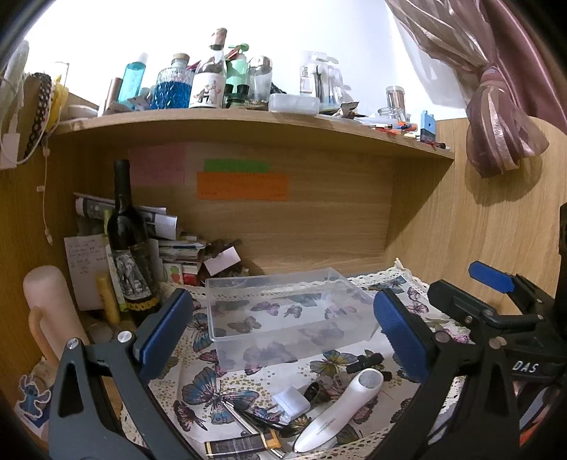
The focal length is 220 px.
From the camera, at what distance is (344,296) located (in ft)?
1.300

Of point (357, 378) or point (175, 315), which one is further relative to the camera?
point (357, 378)

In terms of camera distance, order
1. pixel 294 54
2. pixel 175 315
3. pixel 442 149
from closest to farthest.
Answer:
pixel 175 315
pixel 442 149
pixel 294 54

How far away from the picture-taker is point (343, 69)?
1.539 feet

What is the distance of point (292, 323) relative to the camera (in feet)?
1.216

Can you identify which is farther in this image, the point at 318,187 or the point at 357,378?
the point at 318,187

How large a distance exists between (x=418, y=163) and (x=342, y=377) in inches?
20.03

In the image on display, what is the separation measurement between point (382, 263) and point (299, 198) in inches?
13.53

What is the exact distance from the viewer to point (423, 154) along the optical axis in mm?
367

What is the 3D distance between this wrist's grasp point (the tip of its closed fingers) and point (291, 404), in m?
0.160

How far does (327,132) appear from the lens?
294mm

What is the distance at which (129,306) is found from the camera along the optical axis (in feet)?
0.924

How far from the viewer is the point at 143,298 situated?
0.947 feet

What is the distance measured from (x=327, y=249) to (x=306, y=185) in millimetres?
179

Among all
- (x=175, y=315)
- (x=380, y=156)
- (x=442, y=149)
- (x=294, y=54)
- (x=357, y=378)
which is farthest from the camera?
(x=380, y=156)

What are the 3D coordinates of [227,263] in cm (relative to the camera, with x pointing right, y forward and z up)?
(-11.5, 43.3, -7.1)

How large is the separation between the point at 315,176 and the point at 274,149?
0.389 feet

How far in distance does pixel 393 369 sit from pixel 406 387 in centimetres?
4.1

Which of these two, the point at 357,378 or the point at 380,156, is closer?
the point at 357,378

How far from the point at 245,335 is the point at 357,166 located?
476mm

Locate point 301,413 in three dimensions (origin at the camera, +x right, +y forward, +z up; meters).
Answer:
(0.019, 0.171, -0.199)

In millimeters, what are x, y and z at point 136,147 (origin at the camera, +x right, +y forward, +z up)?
(-331, 385, 185)

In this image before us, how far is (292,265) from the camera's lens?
1.828ft

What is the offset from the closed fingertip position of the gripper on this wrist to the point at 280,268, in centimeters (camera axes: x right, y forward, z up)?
(-0.7, 41.9, -6.5)

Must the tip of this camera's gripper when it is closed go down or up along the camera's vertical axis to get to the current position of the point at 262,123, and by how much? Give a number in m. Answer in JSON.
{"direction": "up", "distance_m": 0.173}

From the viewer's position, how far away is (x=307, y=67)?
0.397m

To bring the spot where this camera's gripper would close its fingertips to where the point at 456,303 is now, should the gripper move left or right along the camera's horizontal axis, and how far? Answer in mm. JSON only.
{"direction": "right", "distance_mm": 104}
